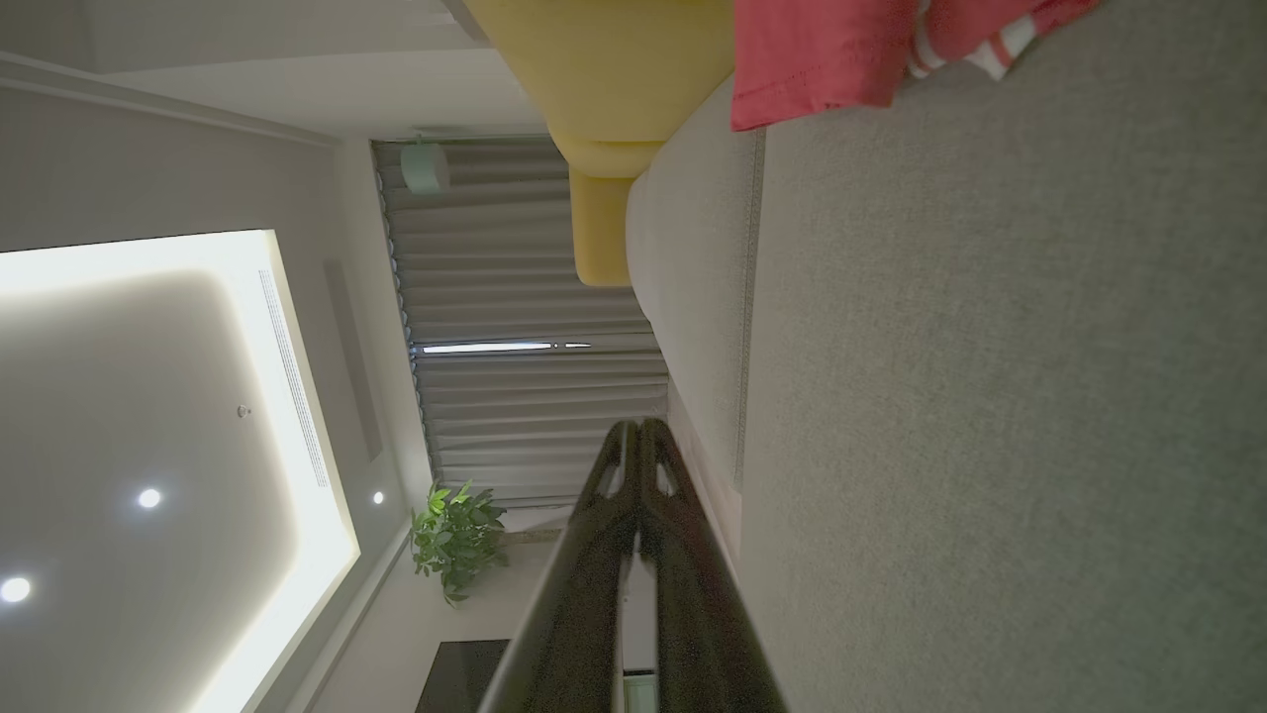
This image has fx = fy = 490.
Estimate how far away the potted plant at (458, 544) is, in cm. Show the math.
Physical span ≈ 71.9 cm
Edge pixels: (455, 495), (463, 600)
Span in pixels = √((463 − 455)² + (600 − 495)²) = 105 px
Distance = focal length × physical span ÷ span in pixels = 490 × 71.9 ÷ 105 = 335.5 cm
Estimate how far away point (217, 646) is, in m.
2.354
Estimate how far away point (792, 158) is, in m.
0.289
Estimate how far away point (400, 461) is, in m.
3.986
